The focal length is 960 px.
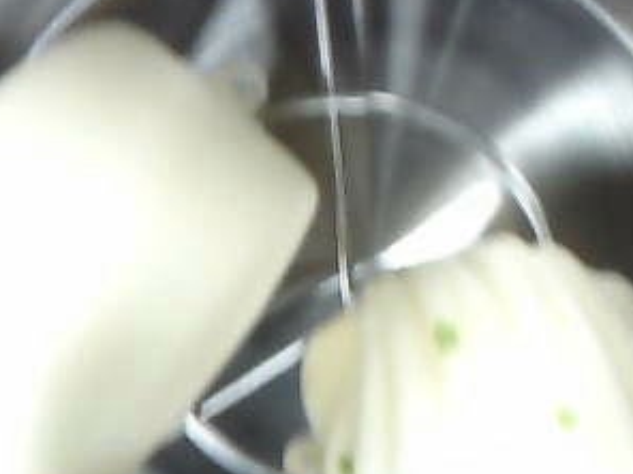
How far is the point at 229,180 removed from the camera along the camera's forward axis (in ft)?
0.397

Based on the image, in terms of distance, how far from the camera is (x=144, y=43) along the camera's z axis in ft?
0.419

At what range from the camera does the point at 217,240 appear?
11.8 centimetres

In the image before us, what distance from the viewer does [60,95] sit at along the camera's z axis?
11.8 centimetres

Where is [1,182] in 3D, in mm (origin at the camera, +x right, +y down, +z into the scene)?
(-34, -6, 112)

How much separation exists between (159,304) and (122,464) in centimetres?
2.0

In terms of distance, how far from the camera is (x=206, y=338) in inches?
4.72

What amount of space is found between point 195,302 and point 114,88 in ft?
0.087

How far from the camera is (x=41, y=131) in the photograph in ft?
0.378

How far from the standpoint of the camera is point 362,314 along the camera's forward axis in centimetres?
13.0

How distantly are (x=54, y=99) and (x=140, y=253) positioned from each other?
21mm

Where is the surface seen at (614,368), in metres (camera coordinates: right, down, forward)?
(0.038, 0.016, 0.118)

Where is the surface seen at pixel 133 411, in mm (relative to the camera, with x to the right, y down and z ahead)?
(-21, 20, 115)

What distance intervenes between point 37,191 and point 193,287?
19 mm

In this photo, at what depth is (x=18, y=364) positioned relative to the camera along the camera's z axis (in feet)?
0.358

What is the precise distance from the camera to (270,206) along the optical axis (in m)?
0.125
